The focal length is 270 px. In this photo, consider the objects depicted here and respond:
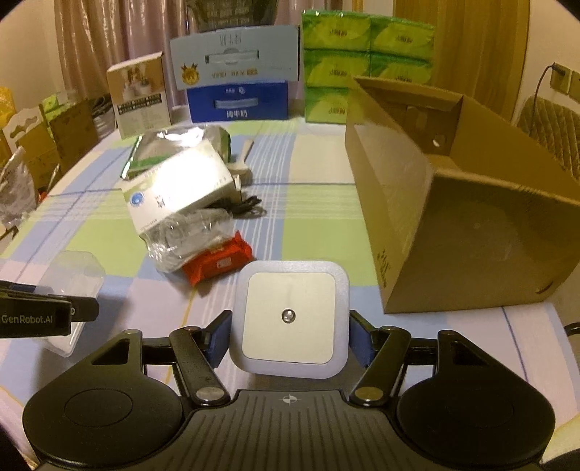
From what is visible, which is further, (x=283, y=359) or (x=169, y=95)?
(x=169, y=95)

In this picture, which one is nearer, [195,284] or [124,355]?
[124,355]

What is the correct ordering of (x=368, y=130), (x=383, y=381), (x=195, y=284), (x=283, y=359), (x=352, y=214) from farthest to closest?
(x=352, y=214)
(x=368, y=130)
(x=195, y=284)
(x=283, y=359)
(x=383, y=381)

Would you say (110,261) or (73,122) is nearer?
(110,261)

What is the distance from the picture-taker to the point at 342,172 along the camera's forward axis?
0.37m

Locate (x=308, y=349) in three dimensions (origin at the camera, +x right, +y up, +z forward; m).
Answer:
(0.008, -0.043, 0.114)

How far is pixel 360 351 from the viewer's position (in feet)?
0.34

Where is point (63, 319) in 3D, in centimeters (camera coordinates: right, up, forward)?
(-12.7, -3.9, 11.0)

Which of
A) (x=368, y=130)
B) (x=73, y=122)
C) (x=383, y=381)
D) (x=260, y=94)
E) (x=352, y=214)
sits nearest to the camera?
(x=383, y=381)

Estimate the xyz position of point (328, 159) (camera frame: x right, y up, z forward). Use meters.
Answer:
(0.061, 0.141, 0.398)

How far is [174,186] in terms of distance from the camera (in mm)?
269

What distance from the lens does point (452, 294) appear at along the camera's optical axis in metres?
0.19

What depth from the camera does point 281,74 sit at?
0.46 metres

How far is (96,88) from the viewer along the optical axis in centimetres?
118.2

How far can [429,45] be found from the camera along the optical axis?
35.5 cm

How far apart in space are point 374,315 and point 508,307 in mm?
146

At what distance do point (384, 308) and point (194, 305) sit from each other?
0.514 ft

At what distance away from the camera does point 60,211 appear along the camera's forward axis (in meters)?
0.33

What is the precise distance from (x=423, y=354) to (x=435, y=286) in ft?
0.39

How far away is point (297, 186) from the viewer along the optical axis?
347mm

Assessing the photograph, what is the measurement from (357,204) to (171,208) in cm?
21.4

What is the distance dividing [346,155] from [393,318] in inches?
11.49

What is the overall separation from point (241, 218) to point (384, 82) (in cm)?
30.4
